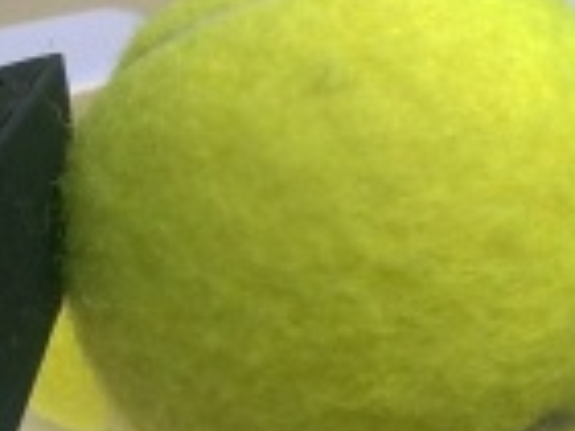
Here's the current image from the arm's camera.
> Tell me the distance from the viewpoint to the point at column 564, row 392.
Roughly 9.0 cm from the viewpoint.
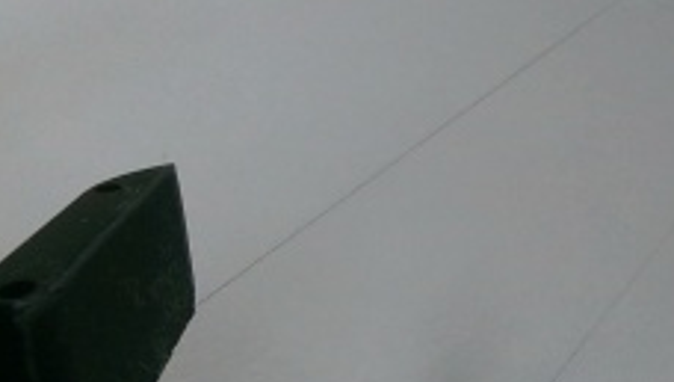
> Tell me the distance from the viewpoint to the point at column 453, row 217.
Roughly 21.4 cm from the viewpoint.
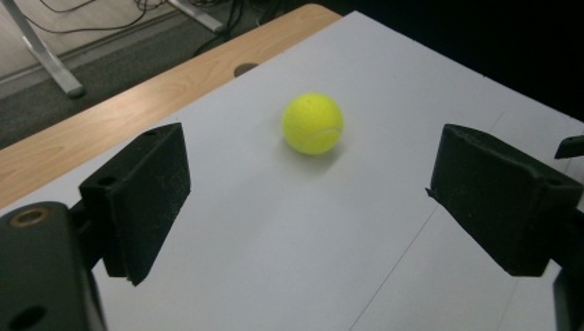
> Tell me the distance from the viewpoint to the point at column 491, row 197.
Roughly 7.7 cm from the viewpoint.
